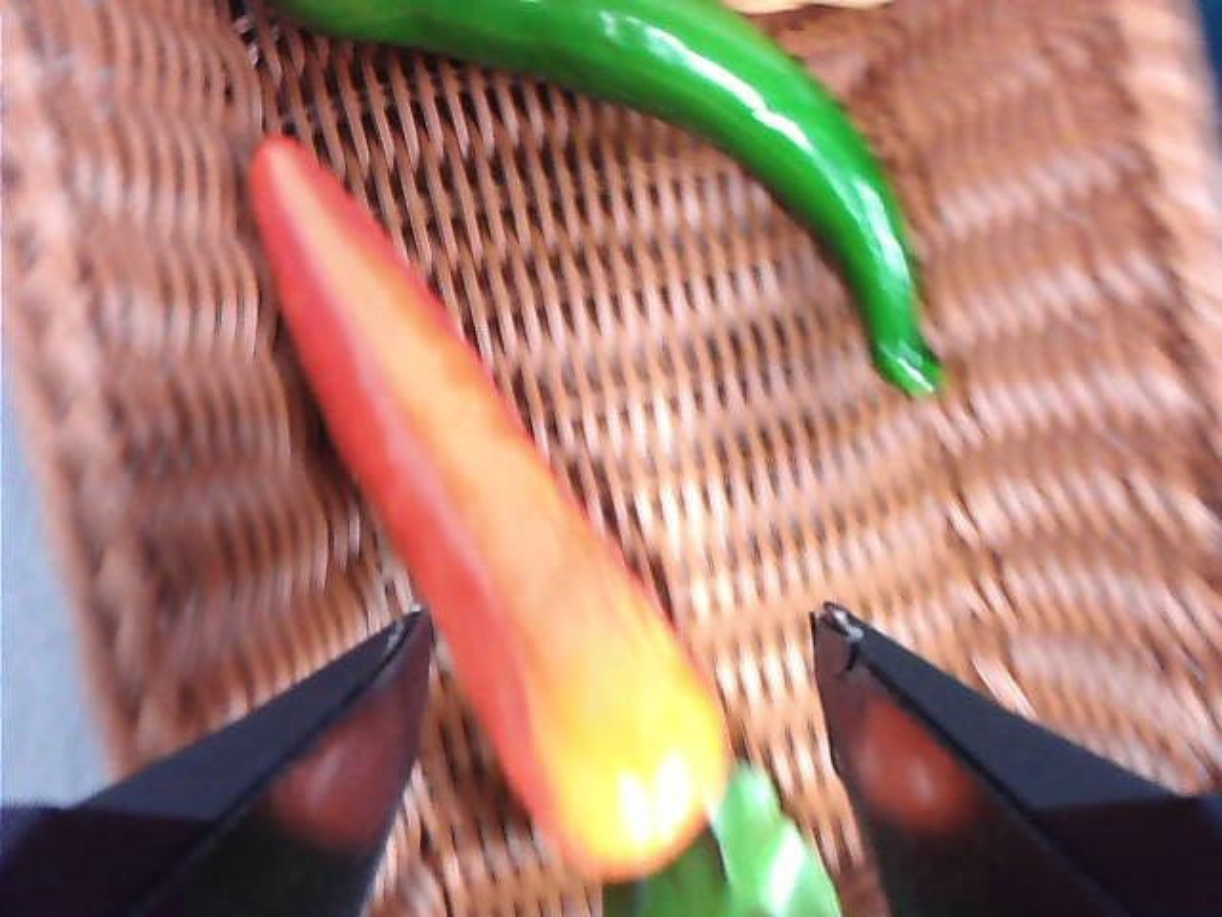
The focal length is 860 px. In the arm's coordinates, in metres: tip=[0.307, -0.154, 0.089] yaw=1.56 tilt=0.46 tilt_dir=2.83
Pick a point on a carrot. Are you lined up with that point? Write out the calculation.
Carrot: at (480, 537)
Spot straight below the gripper: (613, 647)
Error right in the picture ≈ -0.022 m
Error up in the picture ≈ 0.019 m
Picture right, in the arm's axes = (cos(yaw), sin(yaw)) = (cos(1.56), sin(1.56)) = (0.011, 1.000)
Picture up, in the arm's axes = (-sin(yaw), cos(yaw)) = (-1.000, 0.011)
Move = error right × picture right + error up × picture up = -0.022 × (0.011, 1.000) + 0.019 × (-1.000, 0.011) = (-0.019, -0.022) m
Goal = tip + move = (0.307, -0.154) + (-0.019, -0.022) = (0.288, -0.176) m
Distance to move = √((-0.019)² + (-0.022)²) = 0.029 m
Lined up (within 0.02 m)? 0.029 ≥ 0.02, so no
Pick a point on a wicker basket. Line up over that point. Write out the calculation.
Wicker basket: at (1070, 383)
Spot straight below the gripper: (613, 647)
Error right in the picture ≈ 0.094 m
Error up in the picture ≈ 0.048 m
Picture right, in the arm's axes = (cos(yaw), sin(yaw)) = (cos(1.56), sin(1.56)) = (0.011, 1.000)
Picture up, in the arm's axes = (-sin(yaw), cos(yaw)) = (-1.000, 0.011)
Move = error right × picture right + error up × picture up = 0.094 × (0.011, 1.000) + 0.048 × (-1.000, 0.011) = (-0.047, 0.095) m
Goal = tip + move = (0.307, -0.154) + (-0.047, 0.095) = (0.260, -0.059) m
Distance to move = √((-0.047)² + 0.095²) = 0.106 m
Lined up already (within 0.02 m)? 0.106 ≥ 0.02, so no
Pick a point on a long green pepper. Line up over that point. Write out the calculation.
Long green pepper: at (726, 98)
Spot straight below the gripper: (613, 647)
Error right in the picture ≈ 0.028 m
Error up in the picture ≈ 0.107 m
Picture right, in the arm's axes = (cos(yaw), sin(yaw)) = (cos(1.56), sin(1.56)) = (0.011, 1.000)
Picture up, in the arm's axes = (-sin(yaw), cos(yaw)) = (-1.000, 0.011)
Move = error right × picture right + error up × picture up = 0.028 × (0.011, 1.000) + 0.107 × (-1.000, 0.011) = (-0.107, 0.029) m
Goal = tip + move = (0.307, -0.154) + (-0.107, 0.029) = (0.200, -0.125) m
Distance to move = √((-0.107)² + 0.029²) = 0.111 m
Lined up already (within 0.02 m)? 0.111 ≥ 0.02, so no
